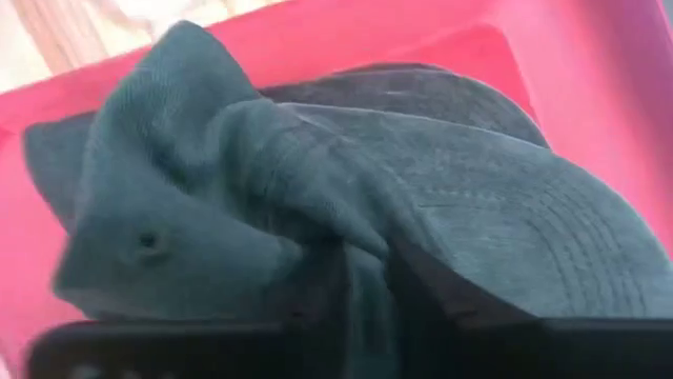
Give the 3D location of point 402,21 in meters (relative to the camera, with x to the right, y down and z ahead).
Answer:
(0.033, -0.084, 0.169)

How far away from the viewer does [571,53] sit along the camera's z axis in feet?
0.58

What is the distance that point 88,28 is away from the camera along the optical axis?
0.503 ft

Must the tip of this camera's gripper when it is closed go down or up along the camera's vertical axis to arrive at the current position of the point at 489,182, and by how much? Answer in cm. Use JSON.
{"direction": "up", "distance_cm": 2.1}

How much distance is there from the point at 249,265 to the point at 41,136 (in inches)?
3.64

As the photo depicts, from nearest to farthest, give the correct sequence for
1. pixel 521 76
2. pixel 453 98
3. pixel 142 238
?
pixel 142 238 → pixel 453 98 → pixel 521 76

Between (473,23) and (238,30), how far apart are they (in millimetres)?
117

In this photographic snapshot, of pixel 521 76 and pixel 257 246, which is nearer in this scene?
pixel 257 246

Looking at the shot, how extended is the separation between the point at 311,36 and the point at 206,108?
76mm

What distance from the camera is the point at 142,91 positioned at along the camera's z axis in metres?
0.10

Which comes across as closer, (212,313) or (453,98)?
(212,313)

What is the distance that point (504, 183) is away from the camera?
11.6 cm

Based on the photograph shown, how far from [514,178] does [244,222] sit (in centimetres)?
9.2

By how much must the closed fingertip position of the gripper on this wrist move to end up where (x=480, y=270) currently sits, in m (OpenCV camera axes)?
(0.036, 0.007, 0.002)

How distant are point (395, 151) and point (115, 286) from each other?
0.10m

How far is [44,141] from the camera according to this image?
119 mm

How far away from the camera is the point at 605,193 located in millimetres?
114

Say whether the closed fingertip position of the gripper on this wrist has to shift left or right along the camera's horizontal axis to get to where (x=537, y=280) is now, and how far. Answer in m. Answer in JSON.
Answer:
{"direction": "right", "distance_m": 0.056}

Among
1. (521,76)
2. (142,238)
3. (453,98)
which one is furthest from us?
(521,76)

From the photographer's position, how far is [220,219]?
103mm

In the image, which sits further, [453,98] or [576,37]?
[576,37]

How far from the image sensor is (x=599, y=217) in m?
0.11

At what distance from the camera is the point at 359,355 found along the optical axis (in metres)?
0.10

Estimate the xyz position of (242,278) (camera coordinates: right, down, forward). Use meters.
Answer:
(-0.027, 0.025, 0.099)

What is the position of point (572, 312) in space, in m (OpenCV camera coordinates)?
(0.076, 0.039, 0.109)

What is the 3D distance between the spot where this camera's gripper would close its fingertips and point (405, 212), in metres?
0.02

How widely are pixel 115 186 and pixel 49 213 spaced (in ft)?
0.28
